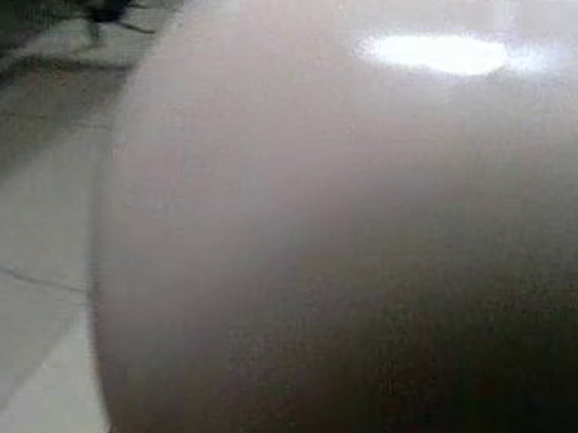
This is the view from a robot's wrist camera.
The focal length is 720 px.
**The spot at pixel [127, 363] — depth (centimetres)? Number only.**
8.6

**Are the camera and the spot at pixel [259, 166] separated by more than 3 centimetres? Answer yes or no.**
Yes

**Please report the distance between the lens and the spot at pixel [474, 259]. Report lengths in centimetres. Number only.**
6.2

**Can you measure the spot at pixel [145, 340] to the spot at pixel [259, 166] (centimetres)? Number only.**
2.8

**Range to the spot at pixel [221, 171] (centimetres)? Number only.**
7.1

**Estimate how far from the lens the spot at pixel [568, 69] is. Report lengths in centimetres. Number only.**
6.7

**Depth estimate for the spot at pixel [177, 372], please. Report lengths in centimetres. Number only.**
8.1

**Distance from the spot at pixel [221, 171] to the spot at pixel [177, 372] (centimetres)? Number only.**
2.5

